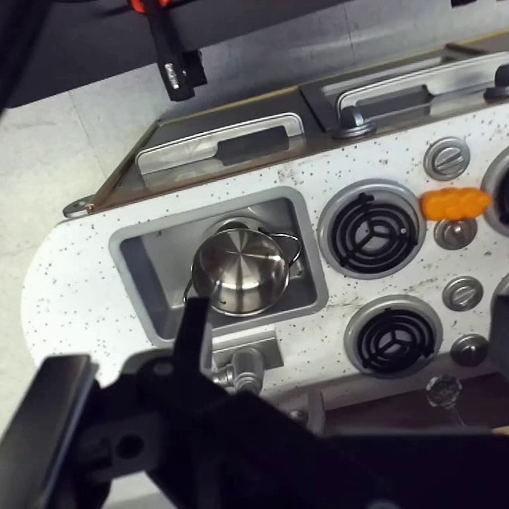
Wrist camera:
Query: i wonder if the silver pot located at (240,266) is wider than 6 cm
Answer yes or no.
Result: Yes.
